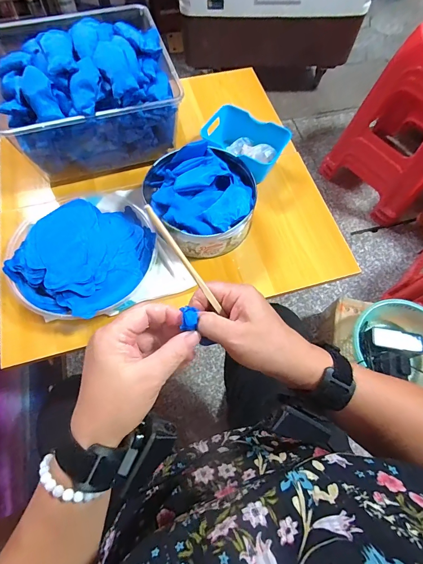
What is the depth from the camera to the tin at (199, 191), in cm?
55.2
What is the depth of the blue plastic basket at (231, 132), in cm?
62.4
